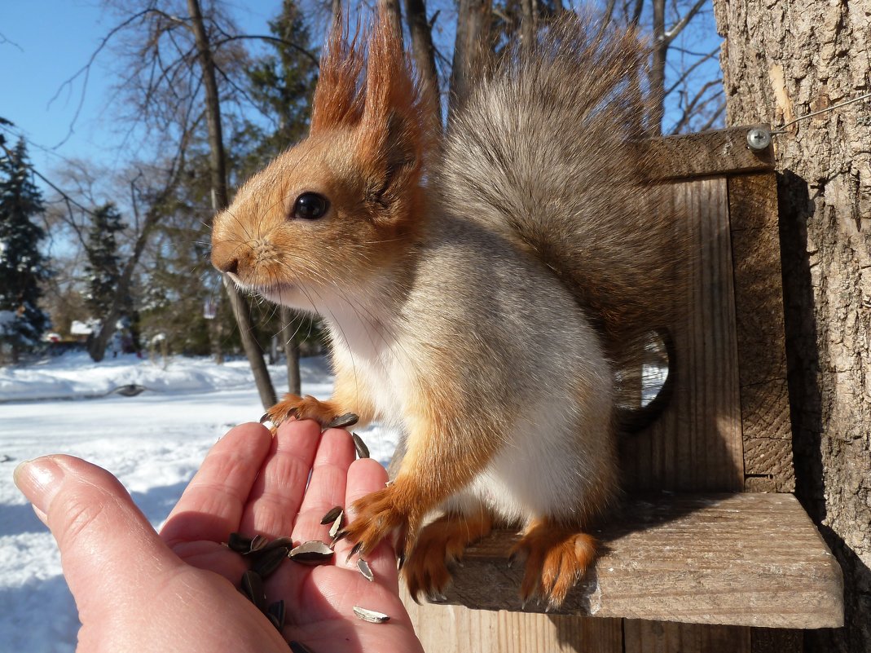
Can you tell how far the wooden plank at [685, 566] is from the camera in cm? 31.0
Can you tell how far the spot at [510, 106] is from the camera in cm? 42.1
Can you tell how far the spot at [851, 171] is from the camera in cm? 39.3
Can you tell how far the spot at [380, 259] is from the camera in cm? 38.5
